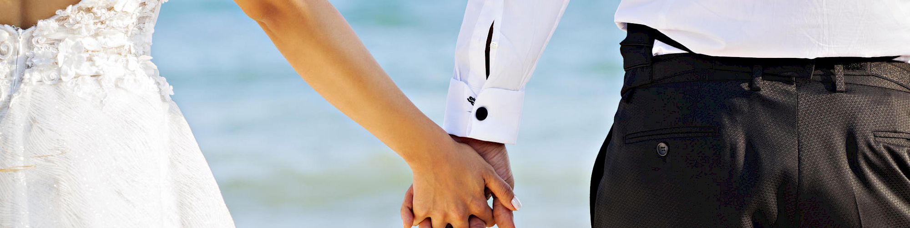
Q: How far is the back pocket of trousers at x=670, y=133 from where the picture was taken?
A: Around 155 cm.
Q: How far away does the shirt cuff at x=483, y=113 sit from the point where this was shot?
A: Approximately 188 cm.
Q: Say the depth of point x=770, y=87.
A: Roughly 151 cm.
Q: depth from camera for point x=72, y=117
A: 135 cm from the camera.
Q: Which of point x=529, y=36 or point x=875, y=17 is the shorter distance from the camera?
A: Point x=875, y=17, I think.
